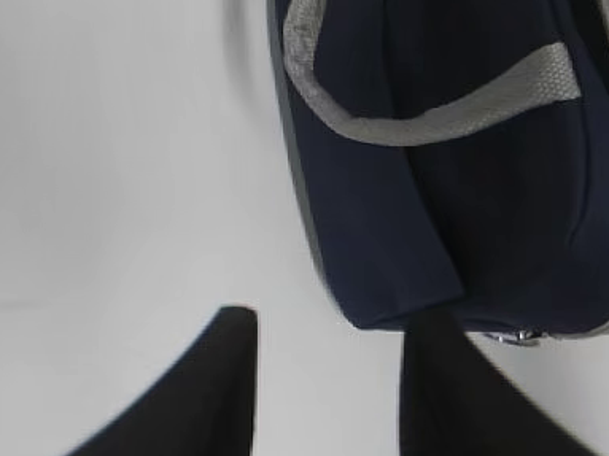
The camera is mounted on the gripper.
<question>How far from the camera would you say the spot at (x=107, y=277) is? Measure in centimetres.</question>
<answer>Roughly 41.6cm from the viewpoint.</answer>
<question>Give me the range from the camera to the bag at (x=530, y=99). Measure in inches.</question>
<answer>Somewhere near 11.1in.</answer>
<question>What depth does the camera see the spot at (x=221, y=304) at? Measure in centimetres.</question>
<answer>42.7cm from the camera.</answer>
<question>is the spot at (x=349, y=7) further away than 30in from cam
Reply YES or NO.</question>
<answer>NO</answer>
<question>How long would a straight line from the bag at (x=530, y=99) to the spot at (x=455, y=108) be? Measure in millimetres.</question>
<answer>Estimated: 37mm.</answer>
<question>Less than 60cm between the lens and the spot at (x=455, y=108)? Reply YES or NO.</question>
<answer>YES</answer>
